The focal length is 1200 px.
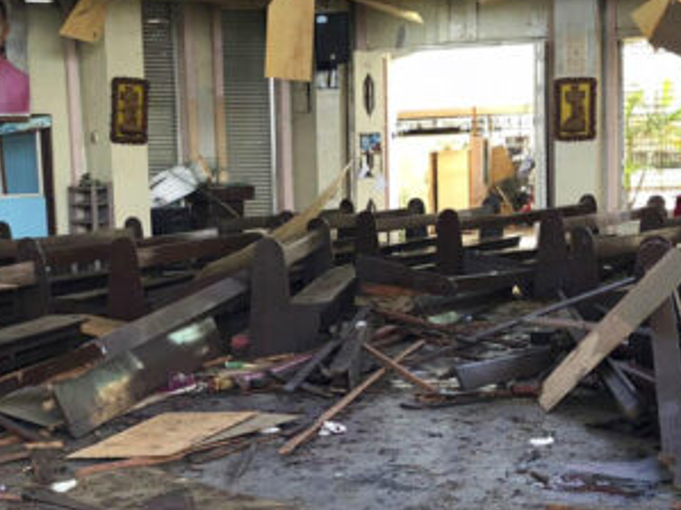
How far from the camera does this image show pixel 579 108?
16923 millimetres

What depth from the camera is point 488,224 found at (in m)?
13.4

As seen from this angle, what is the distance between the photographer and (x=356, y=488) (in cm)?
555

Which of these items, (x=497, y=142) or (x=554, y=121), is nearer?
(x=554, y=121)

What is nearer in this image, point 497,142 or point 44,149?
point 44,149

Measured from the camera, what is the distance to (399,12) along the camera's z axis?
17.4 metres

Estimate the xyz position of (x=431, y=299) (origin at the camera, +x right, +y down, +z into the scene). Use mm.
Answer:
(803, 401, 10736)

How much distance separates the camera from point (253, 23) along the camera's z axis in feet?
58.4

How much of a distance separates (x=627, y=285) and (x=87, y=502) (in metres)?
4.44

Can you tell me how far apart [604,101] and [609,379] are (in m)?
10.8

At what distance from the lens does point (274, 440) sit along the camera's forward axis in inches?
255

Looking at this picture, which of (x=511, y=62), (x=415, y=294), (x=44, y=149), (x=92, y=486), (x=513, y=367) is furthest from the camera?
(x=511, y=62)

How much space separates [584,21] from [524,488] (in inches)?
492

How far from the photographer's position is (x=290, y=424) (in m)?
6.84

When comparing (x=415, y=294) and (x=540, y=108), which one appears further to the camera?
(x=540, y=108)

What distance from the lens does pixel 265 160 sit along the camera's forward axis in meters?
18.0

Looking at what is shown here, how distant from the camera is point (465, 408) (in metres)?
7.23

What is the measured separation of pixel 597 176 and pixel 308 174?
4.13m

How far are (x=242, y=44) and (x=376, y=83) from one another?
2.09 meters

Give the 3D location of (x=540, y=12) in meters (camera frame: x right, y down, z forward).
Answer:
(2.81, -3.42, 17.38)

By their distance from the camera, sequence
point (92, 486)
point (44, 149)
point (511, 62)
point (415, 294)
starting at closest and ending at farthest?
1. point (92, 486)
2. point (415, 294)
3. point (44, 149)
4. point (511, 62)

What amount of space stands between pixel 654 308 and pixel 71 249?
4.74 m

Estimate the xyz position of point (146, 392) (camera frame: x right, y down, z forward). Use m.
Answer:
(-1.24, 0.89, 7.58)
